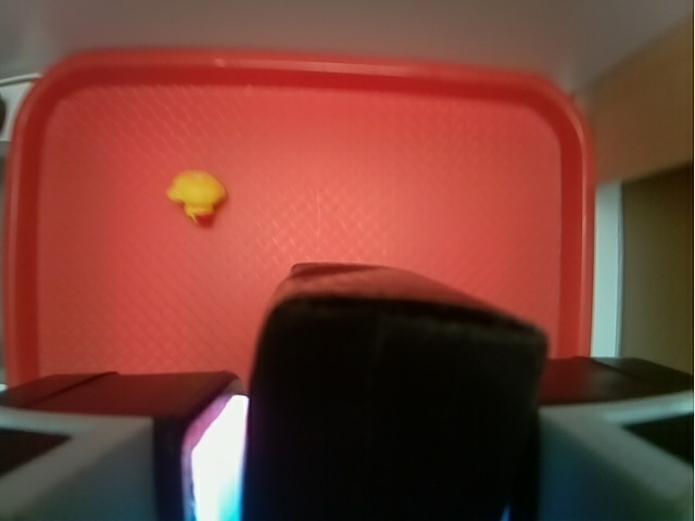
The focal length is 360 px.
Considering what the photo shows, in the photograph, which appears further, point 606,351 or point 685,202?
point 606,351

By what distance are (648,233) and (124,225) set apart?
37.6cm

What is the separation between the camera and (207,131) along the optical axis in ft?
0.800

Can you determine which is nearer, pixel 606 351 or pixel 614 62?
pixel 614 62

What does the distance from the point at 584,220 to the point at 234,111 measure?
10.48 inches

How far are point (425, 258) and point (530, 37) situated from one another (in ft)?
0.535

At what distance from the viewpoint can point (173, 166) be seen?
0.242m

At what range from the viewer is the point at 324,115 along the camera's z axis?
9.84 inches

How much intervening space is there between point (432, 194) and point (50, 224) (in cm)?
27.0

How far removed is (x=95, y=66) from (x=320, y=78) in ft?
0.509

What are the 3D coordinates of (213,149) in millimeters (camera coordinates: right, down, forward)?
(-81, -80, 244)

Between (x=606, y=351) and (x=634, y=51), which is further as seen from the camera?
(x=606, y=351)

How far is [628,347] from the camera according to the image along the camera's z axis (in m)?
0.263

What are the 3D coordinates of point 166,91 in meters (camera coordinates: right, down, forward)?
(-0.114, -0.121, 0.242)

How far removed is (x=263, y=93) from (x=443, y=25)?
0.127 meters

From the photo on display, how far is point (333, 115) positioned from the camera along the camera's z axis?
9.87 inches

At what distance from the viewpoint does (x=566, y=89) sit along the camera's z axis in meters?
0.260

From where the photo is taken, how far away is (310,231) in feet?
0.817

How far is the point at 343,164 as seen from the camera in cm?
25.1

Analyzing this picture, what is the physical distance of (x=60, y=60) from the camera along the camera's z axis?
22.8 centimetres

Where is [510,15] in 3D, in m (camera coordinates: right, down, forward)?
(0.112, -0.155, 0.207)
